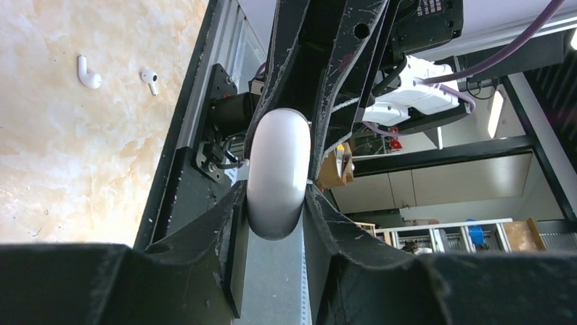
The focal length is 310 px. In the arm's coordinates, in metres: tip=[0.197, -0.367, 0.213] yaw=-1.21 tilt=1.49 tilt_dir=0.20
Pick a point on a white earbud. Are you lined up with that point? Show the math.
White earbud: pixel (91, 78)
Spot straight below the gripper: (22, 236)
Gap right in the picture ≈ -0.001 m
Gap up in the picture ≈ 0.150 m
Picture right, in the arm's axes = (cos(yaw), sin(yaw)) = (cos(-1.21), sin(-1.21)) = (0.353, -0.936)
Picture up, in the arm's axes = (-sin(yaw), cos(yaw)) = (0.936, 0.353)
Move = gap right × picture right + gap up × picture up = -0.001 × (0.353, -0.936) + 0.150 × (0.936, 0.353) = (0.140, 0.054) m
Target = tip + move = (0.197, -0.367) + (0.140, 0.054) = (0.337, -0.313) m
Length of the move = √(0.140² + 0.054²) = 0.150 m
Lined up (within 0.02 m)? 0.150 ≥ 0.02, so no
